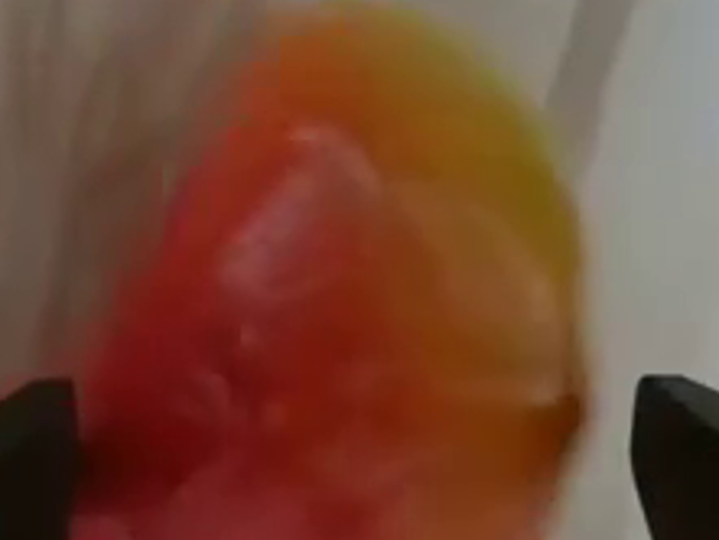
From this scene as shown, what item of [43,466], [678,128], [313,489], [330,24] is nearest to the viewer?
[43,466]

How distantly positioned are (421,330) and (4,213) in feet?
0.20

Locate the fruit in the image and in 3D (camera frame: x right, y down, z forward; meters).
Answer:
(346, 362), at (-0.002, 0.010, 0.116)

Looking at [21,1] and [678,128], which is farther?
[678,128]

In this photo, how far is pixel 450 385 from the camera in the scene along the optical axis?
119 millimetres

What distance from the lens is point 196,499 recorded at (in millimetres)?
117

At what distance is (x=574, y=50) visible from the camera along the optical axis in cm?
15.7

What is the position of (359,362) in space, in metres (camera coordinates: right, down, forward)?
(0.000, 0.010, 0.116)

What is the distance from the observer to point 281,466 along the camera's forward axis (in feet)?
0.39

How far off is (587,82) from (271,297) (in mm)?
72

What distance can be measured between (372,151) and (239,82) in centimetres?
3.6

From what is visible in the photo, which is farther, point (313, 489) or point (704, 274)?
point (704, 274)

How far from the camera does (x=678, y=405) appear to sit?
3.97 inches

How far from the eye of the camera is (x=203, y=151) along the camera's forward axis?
5.69 inches

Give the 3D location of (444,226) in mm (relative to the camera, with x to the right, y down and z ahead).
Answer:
(9, -5, 117)

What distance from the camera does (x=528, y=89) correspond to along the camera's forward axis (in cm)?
15.9

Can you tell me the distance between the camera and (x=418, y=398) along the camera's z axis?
4.67 inches

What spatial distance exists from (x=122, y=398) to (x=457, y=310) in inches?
1.51
